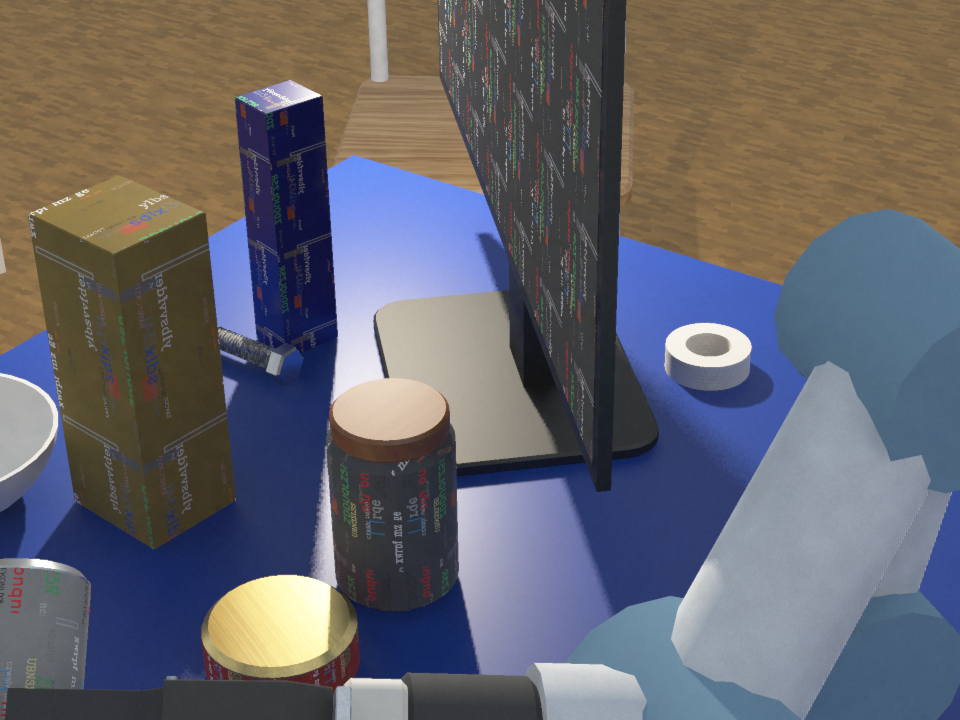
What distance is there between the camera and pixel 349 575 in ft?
3.35

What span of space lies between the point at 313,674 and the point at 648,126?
2.98 meters

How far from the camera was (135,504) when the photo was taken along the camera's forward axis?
1.07 metres

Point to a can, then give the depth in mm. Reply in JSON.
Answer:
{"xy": [282, 633], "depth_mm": 961}

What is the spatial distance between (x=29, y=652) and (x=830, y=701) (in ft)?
1.16

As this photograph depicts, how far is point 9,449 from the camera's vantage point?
3.796 ft

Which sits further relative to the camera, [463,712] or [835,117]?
[835,117]

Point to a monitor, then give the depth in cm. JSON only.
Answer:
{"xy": [555, 239], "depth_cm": 98.6}

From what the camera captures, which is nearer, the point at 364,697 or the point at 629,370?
the point at 364,697

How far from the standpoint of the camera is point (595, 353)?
908 millimetres

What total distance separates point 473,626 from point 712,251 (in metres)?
2.38

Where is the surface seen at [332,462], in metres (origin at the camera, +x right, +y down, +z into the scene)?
(-0.082, 0.057, 0.990)

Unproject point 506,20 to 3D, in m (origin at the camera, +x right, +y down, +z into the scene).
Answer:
(0.016, -0.205, 1.076)

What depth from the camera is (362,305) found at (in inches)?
52.47

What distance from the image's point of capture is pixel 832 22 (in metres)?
4.32

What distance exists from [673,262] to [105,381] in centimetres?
51.3

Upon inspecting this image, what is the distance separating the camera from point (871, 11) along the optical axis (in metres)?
4.38

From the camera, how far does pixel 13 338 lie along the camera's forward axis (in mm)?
3094

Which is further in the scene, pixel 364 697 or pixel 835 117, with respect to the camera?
pixel 835 117
